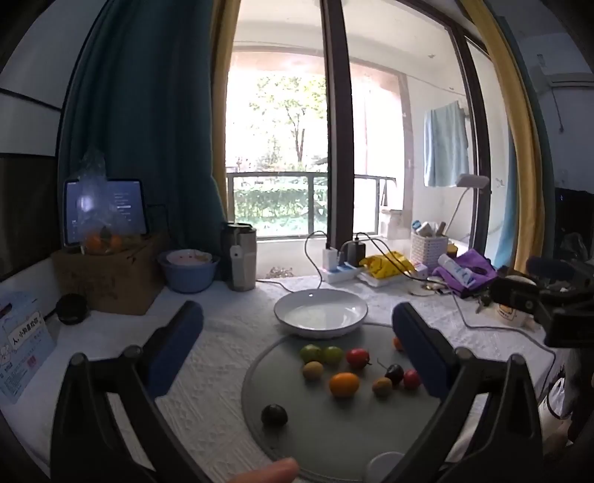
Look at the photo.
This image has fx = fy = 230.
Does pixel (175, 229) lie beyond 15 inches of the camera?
yes
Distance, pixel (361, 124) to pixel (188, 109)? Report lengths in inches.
76.0
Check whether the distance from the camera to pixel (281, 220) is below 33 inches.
no
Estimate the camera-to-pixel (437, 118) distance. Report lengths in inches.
56.4
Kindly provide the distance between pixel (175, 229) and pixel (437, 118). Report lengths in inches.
79.4
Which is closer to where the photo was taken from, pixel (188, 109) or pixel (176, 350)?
pixel (176, 350)
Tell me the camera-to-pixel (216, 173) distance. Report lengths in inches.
20.4
